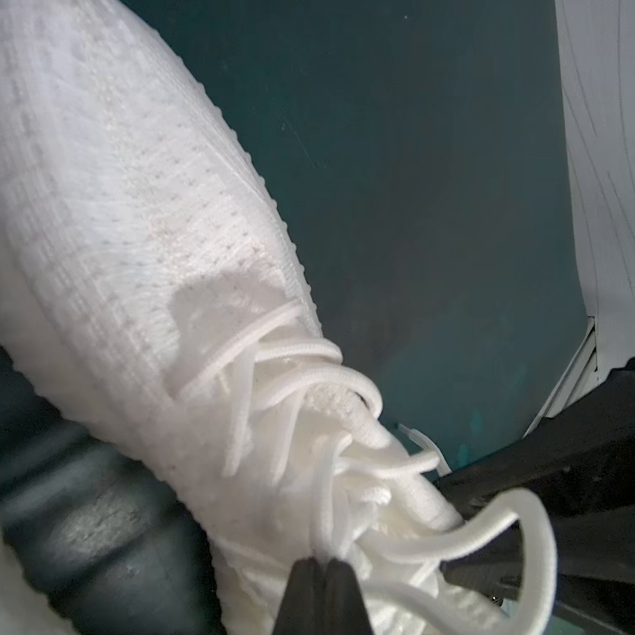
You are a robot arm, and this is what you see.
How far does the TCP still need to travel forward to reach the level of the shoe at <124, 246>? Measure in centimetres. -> Estimated 3.1 cm.
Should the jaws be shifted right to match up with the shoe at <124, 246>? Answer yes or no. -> no
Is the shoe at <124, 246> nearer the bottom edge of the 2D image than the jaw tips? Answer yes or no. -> No.
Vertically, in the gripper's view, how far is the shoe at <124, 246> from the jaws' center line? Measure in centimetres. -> 6.4 cm up in the tool frame.
